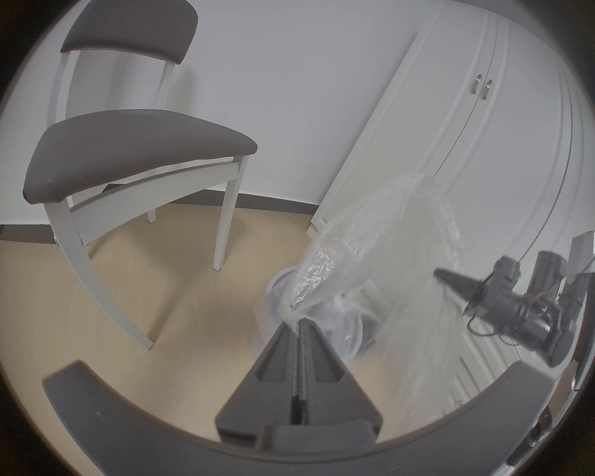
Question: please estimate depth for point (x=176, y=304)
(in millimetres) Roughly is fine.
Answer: Roughly 380 millimeters.

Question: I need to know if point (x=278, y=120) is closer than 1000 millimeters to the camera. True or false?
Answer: True

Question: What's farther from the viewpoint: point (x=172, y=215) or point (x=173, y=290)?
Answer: Farther: point (x=172, y=215)

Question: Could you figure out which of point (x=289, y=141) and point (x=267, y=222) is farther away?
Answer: Looks like point (x=267, y=222).

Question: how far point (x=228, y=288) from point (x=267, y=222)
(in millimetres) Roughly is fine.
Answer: It's about 471 millimeters.

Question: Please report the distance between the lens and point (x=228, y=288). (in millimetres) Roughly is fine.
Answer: About 505 millimeters from the camera.

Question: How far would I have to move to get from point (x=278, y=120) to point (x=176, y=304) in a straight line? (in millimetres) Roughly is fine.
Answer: It comes to 835 millimeters.

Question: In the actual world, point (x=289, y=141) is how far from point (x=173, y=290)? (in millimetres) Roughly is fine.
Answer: About 816 millimeters.

